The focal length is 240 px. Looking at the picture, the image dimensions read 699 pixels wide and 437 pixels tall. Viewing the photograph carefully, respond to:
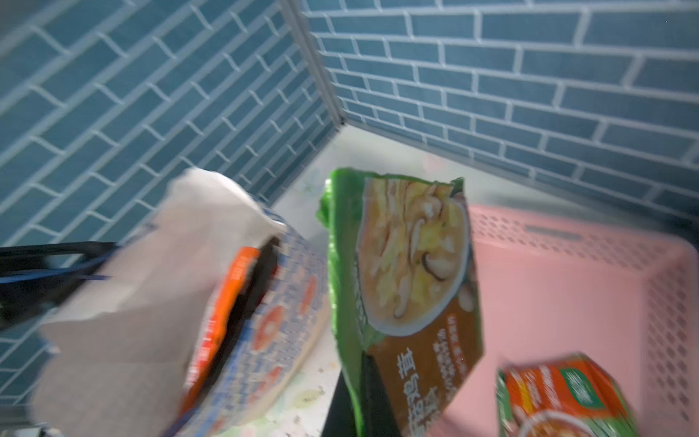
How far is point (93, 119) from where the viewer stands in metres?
0.434

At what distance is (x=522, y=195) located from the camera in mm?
462

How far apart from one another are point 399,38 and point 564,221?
1.282ft

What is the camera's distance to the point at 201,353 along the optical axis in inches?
10.27

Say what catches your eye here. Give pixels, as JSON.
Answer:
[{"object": "green packet", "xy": [408, 264]}]

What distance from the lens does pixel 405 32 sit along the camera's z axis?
0.432m

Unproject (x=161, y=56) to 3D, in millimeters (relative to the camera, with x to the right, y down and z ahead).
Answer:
(-358, -295, 463)

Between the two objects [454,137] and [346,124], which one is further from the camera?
[346,124]

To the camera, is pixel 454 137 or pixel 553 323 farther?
pixel 454 137

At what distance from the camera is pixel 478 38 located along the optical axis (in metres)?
0.365

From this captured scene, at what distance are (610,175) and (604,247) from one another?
13.0 cm

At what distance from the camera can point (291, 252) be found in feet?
0.913

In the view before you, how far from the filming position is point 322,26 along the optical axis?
0.549 meters

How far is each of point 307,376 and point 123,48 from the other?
62.0 centimetres

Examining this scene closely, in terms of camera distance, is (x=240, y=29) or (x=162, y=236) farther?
(x=240, y=29)

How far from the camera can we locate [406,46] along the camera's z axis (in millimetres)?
450

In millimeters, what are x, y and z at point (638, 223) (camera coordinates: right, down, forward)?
(446, -2, 379)

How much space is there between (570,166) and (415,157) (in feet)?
0.946
